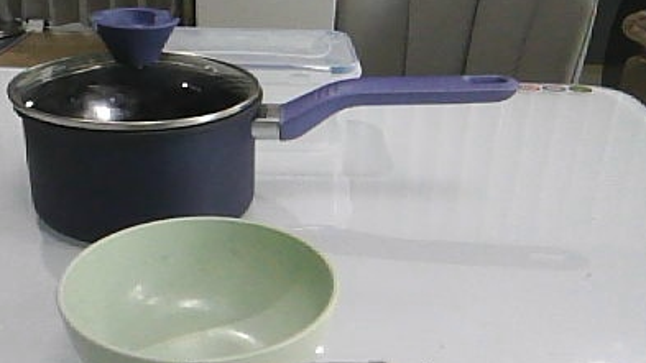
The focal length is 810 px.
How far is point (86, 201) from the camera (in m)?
0.530
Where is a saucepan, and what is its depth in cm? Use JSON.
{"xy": [142, 137], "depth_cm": 50.4}
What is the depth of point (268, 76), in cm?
66.2
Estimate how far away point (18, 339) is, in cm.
44.9
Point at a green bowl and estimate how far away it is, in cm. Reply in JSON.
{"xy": [165, 296], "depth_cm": 46.6}
